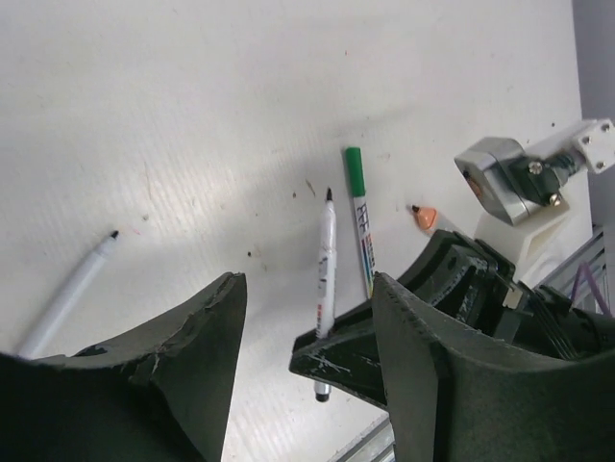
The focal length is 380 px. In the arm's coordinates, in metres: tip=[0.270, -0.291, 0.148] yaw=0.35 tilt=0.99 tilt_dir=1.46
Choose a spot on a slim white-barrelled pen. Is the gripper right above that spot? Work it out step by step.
Slim white-barrelled pen: at (39, 337)
Going straight down, the gripper lands at: (202, 255)
Error right in the image ≈ -0.093 m
Error up in the image ≈ -0.041 m
Image right, in the arm's axes = (cos(yaw), sin(yaw)) = (cos(0.35), sin(0.35)) = (0.939, 0.343)
Image up, in the arm's axes = (-sin(yaw), cos(yaw)) = (-0.343, 0.939)
Move = error right × image right + error up × image up = -0.093 × (0.939, 0.343) + (-0.041) × (-0.343, 0.939) = (-0.073, -0.070) m
New position = tip + move = (0.270, -0.291) + (-0.073, -0.070) = (0.197, -0.361) m
Distance to move = √((-0.073)² + (-0.070)²) = 0.101 m
Lined up (within 0.02 m)? 0.101 ≥ 0.02, so no
